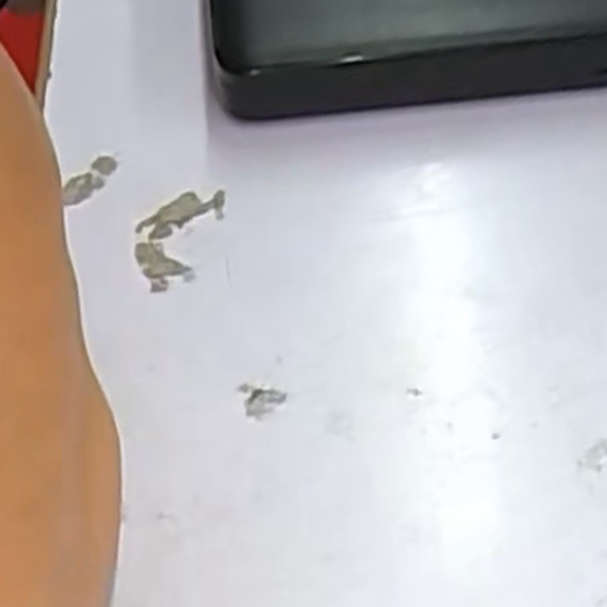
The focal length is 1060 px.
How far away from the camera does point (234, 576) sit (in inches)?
9.14

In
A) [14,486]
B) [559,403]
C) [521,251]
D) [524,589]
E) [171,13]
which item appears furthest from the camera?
[171,13]

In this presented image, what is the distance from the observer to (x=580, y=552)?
22.7cm

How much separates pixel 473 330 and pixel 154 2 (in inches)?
6.26

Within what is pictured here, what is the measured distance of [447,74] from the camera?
0.956ft

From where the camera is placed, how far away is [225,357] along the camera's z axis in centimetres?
25.7

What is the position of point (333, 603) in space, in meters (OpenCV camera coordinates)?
(0.006, 0.065, 0.227)

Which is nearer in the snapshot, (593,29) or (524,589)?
(524,589)

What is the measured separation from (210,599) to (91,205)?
0.111m

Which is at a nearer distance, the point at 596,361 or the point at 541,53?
the point at 596,361

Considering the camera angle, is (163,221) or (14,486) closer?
(14,486)

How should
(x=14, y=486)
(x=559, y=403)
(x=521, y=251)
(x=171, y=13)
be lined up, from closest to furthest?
(x=14, y=486), (x=559, y=403), (x=521, y=251), (x=171, y=13)

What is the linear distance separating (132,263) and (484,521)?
110 millimetres

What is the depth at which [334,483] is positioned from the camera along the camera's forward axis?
242 mm

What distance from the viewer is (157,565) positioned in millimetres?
233

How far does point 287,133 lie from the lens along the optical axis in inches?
11.61

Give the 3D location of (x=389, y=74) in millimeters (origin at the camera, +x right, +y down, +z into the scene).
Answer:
(24, -62, 289)

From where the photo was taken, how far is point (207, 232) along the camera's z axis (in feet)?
0.914

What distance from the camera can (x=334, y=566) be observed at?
0.232 m

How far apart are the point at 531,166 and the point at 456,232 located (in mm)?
34

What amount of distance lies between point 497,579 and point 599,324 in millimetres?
74

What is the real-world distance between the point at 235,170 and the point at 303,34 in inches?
1.60

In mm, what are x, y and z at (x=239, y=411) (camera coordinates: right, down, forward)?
(-15, 25, 251)
